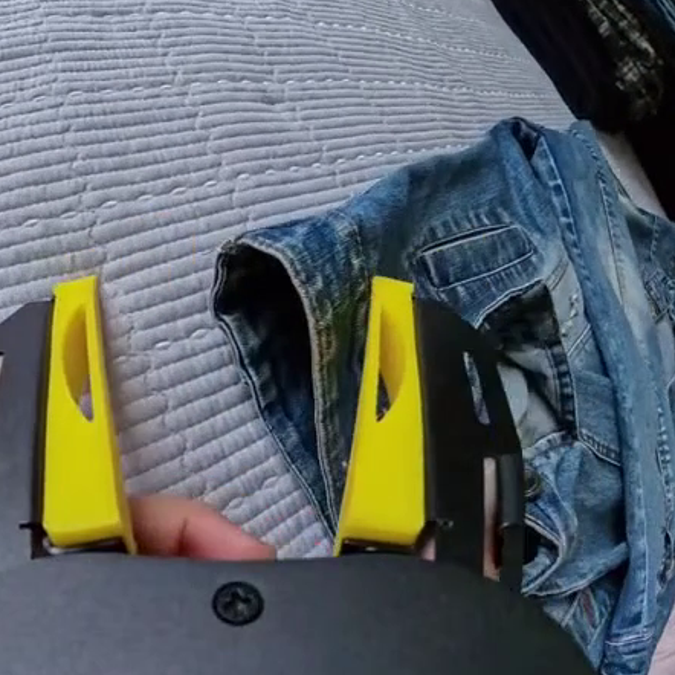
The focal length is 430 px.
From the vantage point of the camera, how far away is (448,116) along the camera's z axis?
345 millimetres

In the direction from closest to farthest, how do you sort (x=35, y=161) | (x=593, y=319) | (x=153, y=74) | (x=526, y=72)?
(x=35, y=161), (x=153, y=74), (x=593, y=319), (x=526, y=72)

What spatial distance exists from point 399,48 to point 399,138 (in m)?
0.138

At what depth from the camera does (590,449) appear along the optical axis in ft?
0.875

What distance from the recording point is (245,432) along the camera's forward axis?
0.170m

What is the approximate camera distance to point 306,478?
0.582ft

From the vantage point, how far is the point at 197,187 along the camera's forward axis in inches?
7.40

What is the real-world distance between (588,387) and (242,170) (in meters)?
0.272

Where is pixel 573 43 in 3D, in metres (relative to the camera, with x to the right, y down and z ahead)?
(0.408, -0.442, 0.544)

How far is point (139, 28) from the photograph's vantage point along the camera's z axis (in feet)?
0.637

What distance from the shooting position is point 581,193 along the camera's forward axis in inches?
14.02

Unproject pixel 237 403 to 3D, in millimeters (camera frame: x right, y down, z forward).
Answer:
(-40, 28, 172)

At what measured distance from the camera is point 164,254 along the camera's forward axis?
17.0 centimetres

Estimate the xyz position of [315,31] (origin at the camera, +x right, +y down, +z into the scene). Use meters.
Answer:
(-0.008, -0.237, 0.283)

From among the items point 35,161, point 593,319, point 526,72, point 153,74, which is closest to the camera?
point 35,161

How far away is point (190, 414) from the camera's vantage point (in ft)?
0.522

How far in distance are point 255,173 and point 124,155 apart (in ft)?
0.226

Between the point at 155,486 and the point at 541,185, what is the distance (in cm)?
36.2

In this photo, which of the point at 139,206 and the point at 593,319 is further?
the point at 593,319

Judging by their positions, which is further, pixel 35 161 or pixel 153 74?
pixel 153 74

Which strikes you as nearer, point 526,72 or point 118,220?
point 118,220

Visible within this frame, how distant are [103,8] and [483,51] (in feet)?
1.568

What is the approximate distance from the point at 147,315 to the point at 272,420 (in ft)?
0.219
